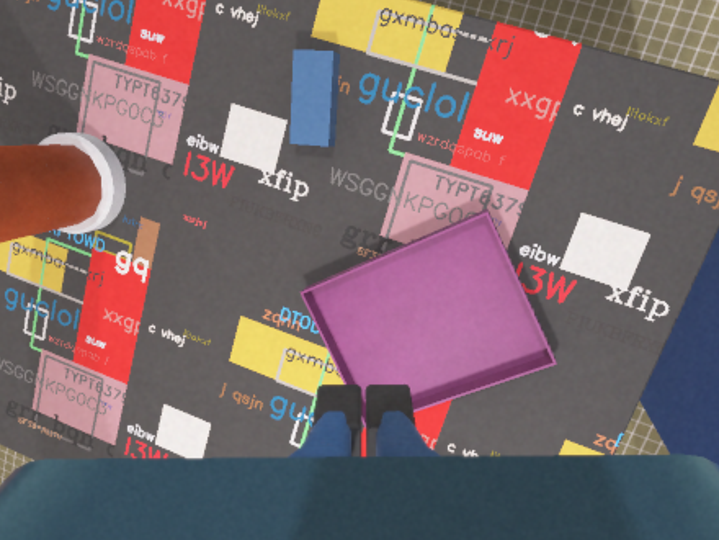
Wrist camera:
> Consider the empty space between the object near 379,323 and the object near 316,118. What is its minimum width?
3.8 inches
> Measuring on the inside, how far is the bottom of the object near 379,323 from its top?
0.7 inches
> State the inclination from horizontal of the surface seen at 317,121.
0 degrees
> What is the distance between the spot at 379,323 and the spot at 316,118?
6.9 inches
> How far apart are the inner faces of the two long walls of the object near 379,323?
4.9 inches
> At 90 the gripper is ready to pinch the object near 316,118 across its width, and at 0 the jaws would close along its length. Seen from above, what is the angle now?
86 degrees
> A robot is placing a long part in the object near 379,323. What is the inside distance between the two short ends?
6.3 inches
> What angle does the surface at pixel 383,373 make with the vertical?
90 degrees
